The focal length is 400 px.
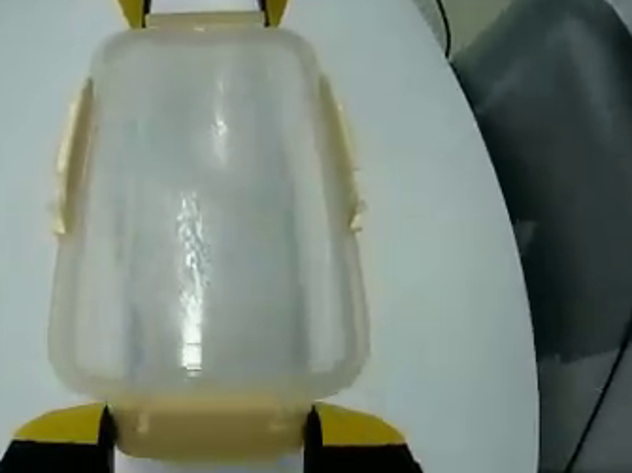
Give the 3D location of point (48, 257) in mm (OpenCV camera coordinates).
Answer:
(-184, 16, 232)

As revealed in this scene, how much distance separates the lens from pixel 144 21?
0.533ft

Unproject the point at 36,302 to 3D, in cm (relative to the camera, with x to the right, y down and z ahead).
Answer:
(-18.6, 4.8, 21.9)

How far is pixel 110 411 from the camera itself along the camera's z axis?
9.5 centimetres

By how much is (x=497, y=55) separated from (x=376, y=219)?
0.723ft

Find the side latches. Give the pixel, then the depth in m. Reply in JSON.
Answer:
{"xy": [72, 157], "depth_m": 0.127}

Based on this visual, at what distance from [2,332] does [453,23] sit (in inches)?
81.81

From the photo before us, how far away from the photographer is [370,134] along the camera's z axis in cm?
31.9

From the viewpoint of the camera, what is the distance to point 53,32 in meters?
0.309

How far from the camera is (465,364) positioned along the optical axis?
0.264m

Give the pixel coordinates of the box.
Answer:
[208, 219]

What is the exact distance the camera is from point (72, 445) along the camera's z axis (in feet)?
0.236

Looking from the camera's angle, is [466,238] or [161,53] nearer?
[161,53]

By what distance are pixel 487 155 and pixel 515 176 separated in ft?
0.122

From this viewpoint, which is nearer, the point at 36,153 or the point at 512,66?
the point at 36,153

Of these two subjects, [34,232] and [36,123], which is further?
[36,123]

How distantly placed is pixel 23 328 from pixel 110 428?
0.185 meters

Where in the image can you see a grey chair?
(614, 228)

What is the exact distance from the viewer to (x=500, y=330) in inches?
10.98

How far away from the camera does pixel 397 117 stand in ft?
1.088
